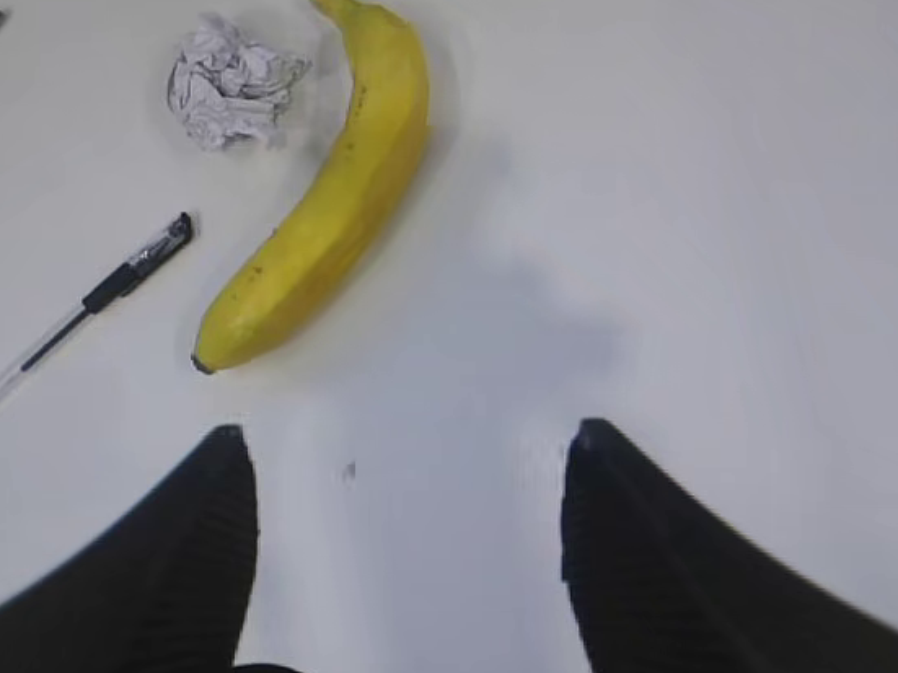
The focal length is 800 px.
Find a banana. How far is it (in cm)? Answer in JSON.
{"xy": [300, 266], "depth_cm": 34.8}
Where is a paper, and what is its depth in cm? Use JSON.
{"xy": [232, 83], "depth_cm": 37.7}
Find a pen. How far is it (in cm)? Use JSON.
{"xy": [140, 266], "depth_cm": 39.9}
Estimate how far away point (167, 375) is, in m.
0.392
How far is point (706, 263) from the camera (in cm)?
34.2
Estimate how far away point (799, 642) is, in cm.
6.6
